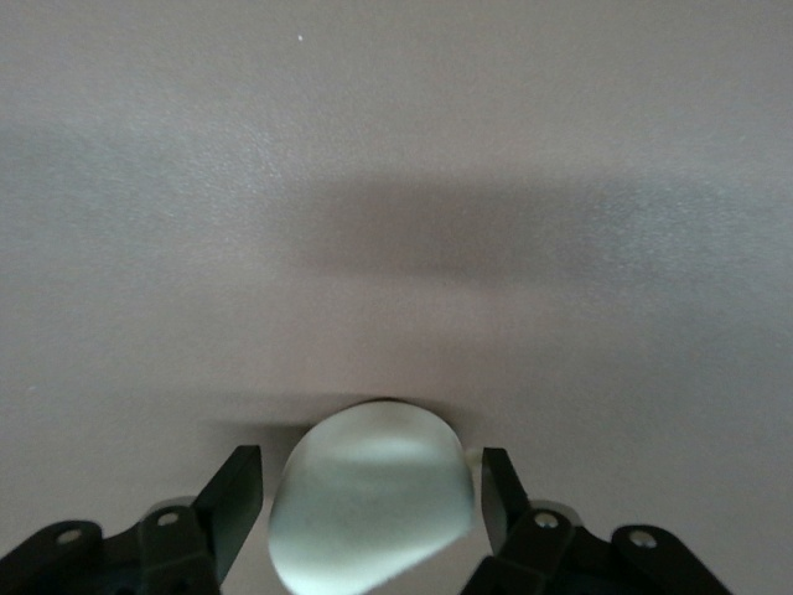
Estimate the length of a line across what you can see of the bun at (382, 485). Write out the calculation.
Real size ≈ 6.2 cm
Opposite edges: (269, 546), (460, 444)
Size in pixels = √((460 - 269)² + (546 - 444)²) = 217 px
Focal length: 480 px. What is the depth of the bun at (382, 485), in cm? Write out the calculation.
Depth = focal length · real size / size in pixels = 480 · 6.2 / 217 = 13.7 cm
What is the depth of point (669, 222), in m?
0.143
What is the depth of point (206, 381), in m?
0.150
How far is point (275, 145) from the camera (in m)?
0.137
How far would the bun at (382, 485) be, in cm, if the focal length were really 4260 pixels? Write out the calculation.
Depth = focal length · real size / size in pixels = 4260 · 6.2 / 217 = 121.7 cm
